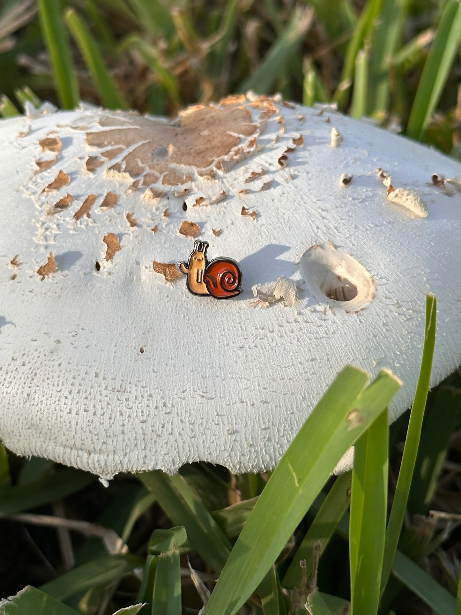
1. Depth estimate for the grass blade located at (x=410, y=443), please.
7.7 inches
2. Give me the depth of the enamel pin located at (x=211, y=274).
7.8 inches
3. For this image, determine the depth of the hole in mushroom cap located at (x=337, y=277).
8.2 inches
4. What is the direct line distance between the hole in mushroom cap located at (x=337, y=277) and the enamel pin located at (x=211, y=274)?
1.2 inches
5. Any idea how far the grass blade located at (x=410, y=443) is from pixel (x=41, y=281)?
3.7 inches
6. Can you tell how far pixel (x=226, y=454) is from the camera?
7.5 inches
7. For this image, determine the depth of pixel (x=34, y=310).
8.0 inches
